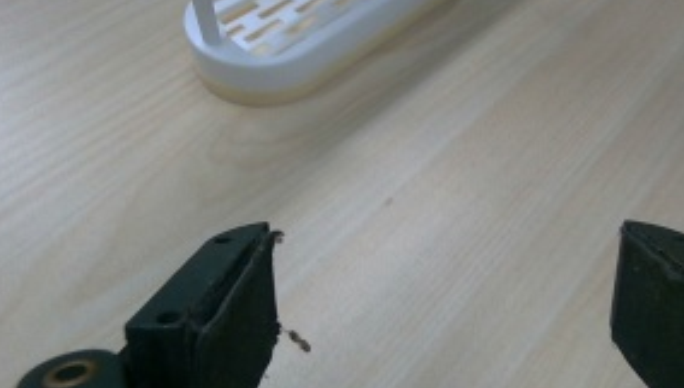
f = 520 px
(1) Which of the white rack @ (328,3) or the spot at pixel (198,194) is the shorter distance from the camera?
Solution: the spot at pixel (198,194)
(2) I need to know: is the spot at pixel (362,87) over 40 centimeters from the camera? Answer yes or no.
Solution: no
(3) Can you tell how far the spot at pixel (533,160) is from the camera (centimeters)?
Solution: roughly 22.7 centimeters
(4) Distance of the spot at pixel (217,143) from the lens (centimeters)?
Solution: roughly 23.5 centimeters
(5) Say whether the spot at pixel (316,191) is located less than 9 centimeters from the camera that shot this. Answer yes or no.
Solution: no
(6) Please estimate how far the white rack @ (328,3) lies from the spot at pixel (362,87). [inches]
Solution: roughly 2.0 inches
